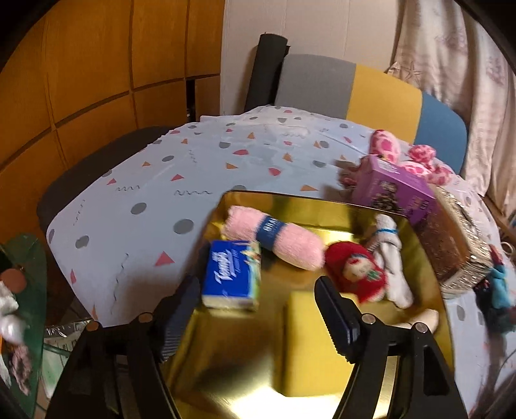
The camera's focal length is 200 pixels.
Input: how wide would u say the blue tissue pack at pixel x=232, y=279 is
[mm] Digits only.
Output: 54
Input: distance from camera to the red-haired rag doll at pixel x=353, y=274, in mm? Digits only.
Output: 186
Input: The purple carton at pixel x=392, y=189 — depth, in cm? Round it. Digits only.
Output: 22
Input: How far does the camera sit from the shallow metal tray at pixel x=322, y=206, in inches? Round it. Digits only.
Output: 10
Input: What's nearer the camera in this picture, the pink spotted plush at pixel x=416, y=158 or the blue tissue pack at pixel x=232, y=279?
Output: blue tissue pack
